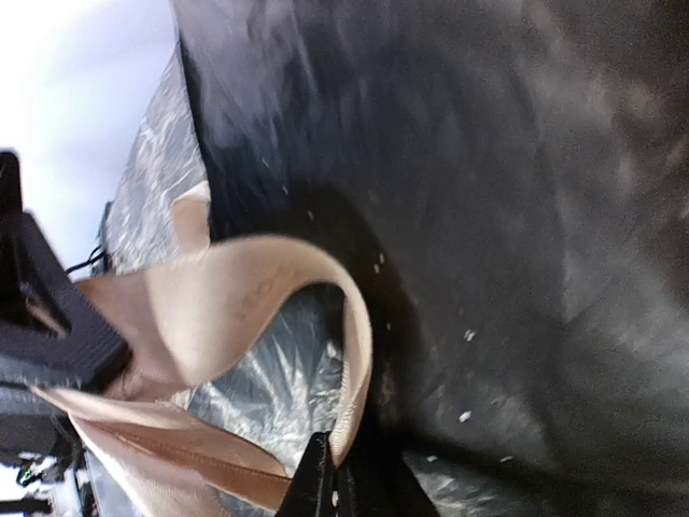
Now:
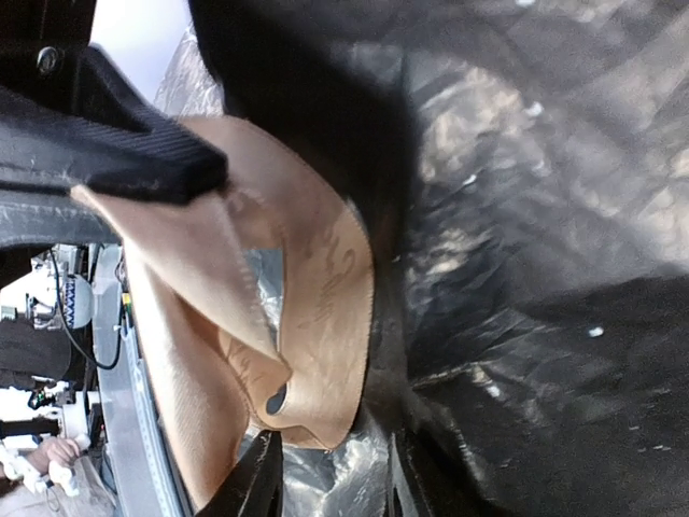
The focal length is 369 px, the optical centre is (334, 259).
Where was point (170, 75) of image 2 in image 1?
[131, 167]
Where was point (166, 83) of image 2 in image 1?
[127, 174]
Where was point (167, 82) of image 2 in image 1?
[128, 173]
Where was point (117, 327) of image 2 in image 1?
hidden
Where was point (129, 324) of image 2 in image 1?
hidden
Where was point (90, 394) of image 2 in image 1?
[80, 473]
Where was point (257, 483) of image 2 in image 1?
on the gripper
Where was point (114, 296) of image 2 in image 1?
hidden
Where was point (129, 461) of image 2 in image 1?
out of view
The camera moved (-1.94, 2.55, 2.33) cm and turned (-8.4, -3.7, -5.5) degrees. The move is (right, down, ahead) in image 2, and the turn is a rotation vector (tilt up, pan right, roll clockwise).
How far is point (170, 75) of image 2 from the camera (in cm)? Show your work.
Same point in image 1: (131, 167)
Lens distortion: too large to triangulate
Depth by eye: about 42.6 cm
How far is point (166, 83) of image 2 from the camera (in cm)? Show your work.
Same point in image 1: (127, 174)
Lens distortion: too large to triangulate
Depth by eye: about 44.0 cm
